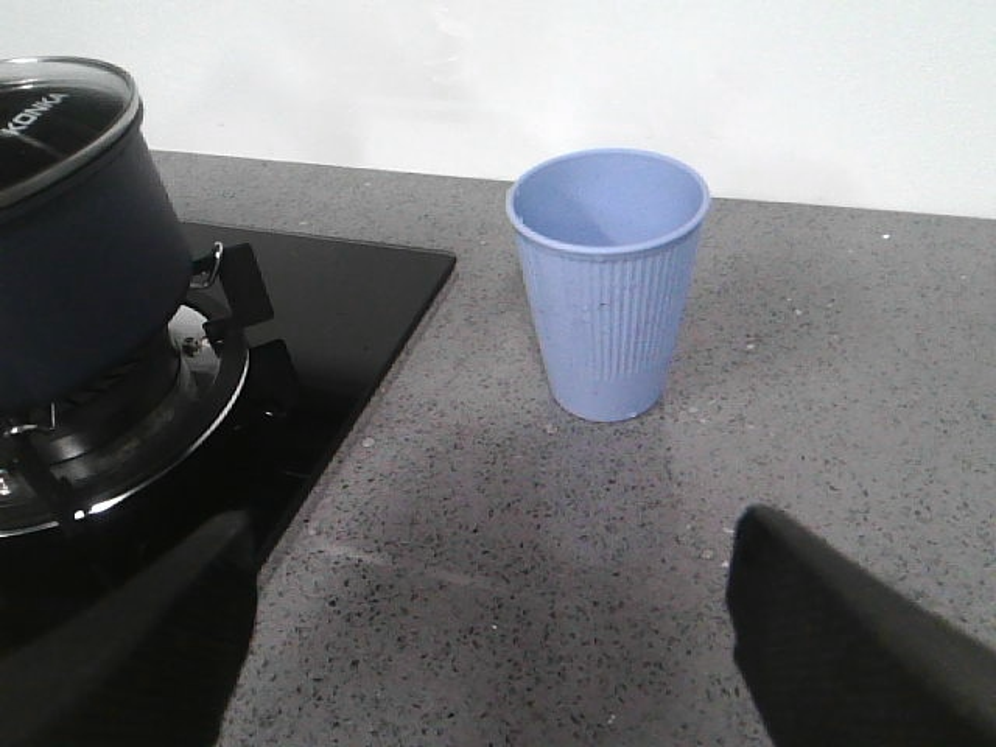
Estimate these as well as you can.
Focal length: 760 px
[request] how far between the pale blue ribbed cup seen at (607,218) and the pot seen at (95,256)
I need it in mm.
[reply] I get 216 mm.
